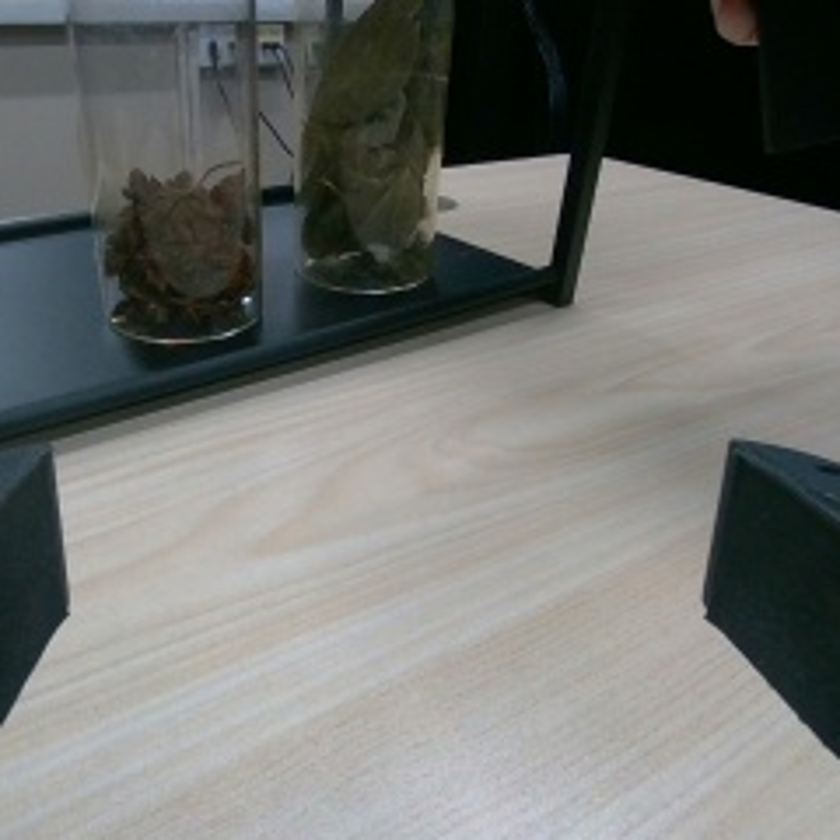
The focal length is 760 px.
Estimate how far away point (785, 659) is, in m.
0.08
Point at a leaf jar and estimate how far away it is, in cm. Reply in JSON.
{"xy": [162, 54], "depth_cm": 23.9}
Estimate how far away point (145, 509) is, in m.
0.21
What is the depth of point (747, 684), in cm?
16.7
